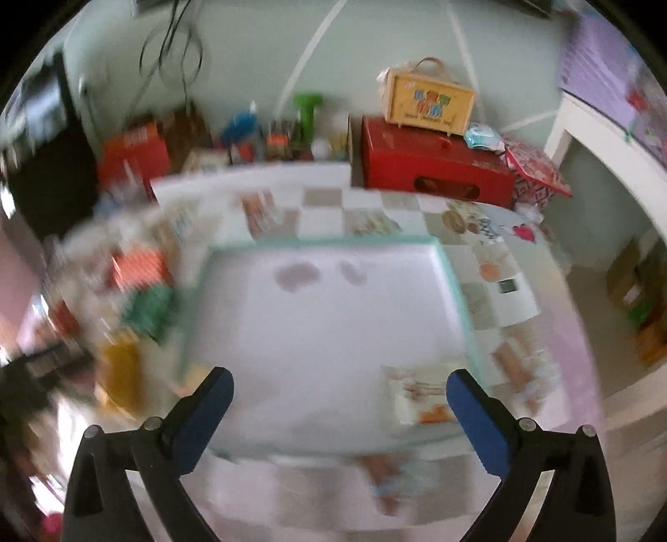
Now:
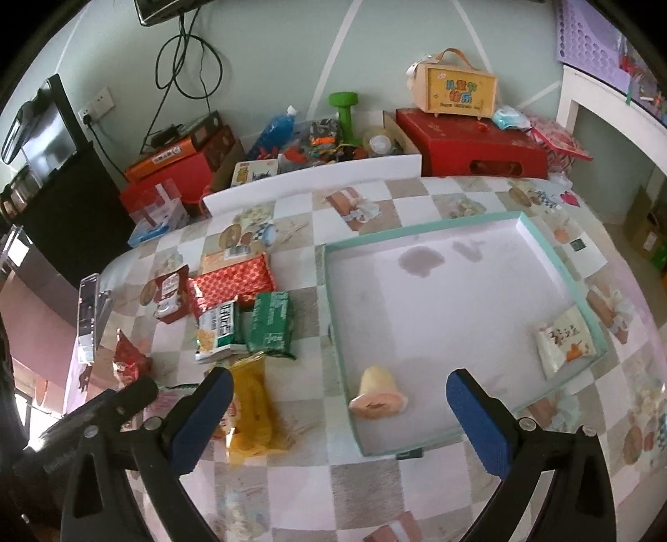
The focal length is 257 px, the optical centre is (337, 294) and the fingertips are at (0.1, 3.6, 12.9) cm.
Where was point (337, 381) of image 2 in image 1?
[177, 370]
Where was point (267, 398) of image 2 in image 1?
[136, 369]
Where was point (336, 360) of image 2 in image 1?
[181, 354]
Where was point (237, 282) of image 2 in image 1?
[143, 269]
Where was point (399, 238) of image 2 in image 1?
[281, 249]
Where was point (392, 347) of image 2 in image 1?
[234, 355]
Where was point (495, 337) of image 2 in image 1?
[340, 372]
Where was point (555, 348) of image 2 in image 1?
[406, 404]
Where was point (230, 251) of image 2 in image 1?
[150, 239]
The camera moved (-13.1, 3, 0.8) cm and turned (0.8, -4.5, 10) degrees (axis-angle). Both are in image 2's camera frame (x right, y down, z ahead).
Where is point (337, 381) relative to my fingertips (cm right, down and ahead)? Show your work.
Match in image 1: (177, 370)
Lens distortion: too large to triangulate
Estimated depth: about 24.2 cm
Right of the camera: about -0.1 cm
Down from the camera: about 8.5 cm
Offset = (right, down, depth) - fingertips = (-0.1, 8.5, 24.2) - (0.1, 3.6, 12.9) = (-0.2, 4.9, 11.3) cm
Between the fingers? no
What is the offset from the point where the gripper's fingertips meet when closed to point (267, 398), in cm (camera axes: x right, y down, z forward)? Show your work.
Match in image 1: (136, 369)
Lens distortion: too large to triangulate
Estimated depth: about 23.6 cm
Right of the camera: about -7.0 cm
Down from the camera: about 10.5 cm
Offset = (right, down, depth) - fingertips = (-7.0, 10.5, 23.6) - (0.1, 3.6, 12.9) = (-7.1, 6.9, 10.7) cm
Between the fingers? no
